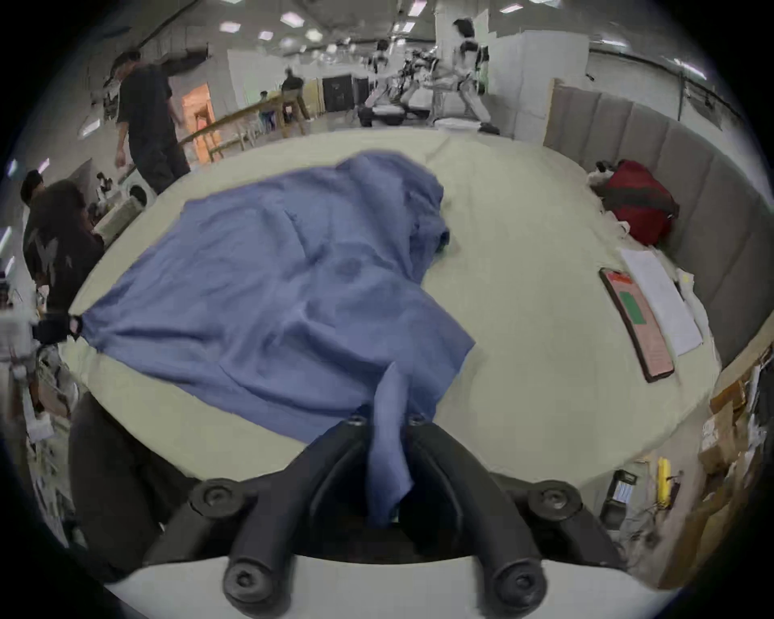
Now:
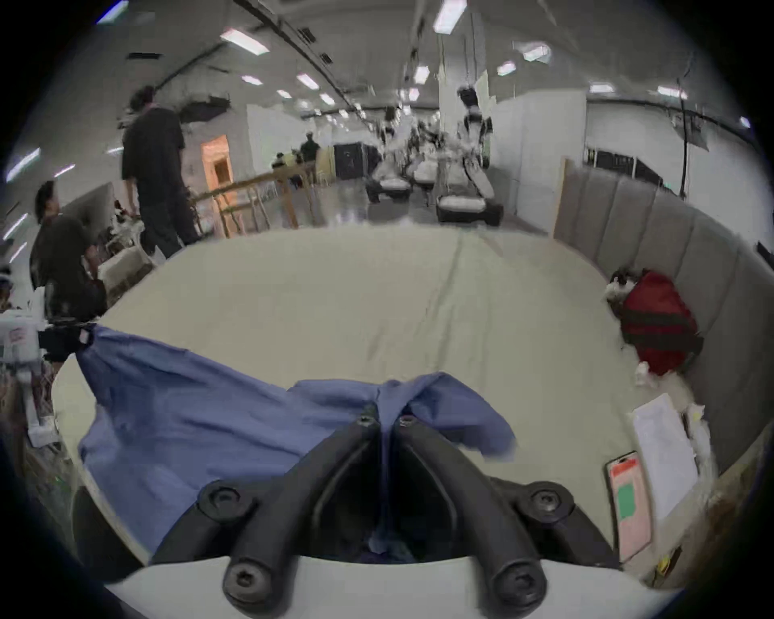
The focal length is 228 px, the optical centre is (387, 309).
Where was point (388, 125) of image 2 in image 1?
[381, 54]
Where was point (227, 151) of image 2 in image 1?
[208, 99]
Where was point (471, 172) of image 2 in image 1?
[467, 96]
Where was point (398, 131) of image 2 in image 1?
[391, 61]
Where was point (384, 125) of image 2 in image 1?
[376, 54]
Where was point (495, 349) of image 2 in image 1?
[480, 184]
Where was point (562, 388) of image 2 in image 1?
[543, 213]
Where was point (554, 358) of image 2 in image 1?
[534, 198]
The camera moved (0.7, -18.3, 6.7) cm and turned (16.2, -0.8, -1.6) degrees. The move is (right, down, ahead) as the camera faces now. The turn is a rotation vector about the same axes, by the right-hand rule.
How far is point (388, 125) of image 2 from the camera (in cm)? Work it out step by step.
Match in image 1: (381, 54)
Lens distortion: too large to triangulate
Depth by eye ≈ 266.8 cm
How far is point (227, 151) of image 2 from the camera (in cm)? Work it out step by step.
Match in image 1: (208, 99)
Lens distortion: too large to triangulate
Depth by eye ≈ 450.2 cm
